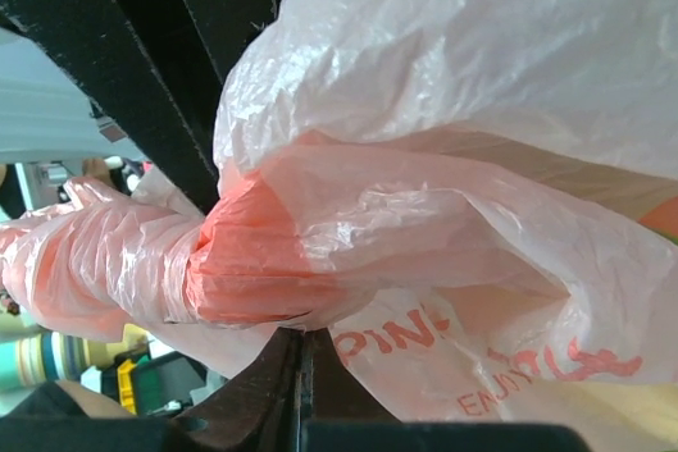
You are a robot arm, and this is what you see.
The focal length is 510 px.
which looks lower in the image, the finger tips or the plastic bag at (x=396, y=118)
the finger tips
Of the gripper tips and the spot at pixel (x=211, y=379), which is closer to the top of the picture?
the gripper tips
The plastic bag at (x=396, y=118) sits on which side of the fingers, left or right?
right
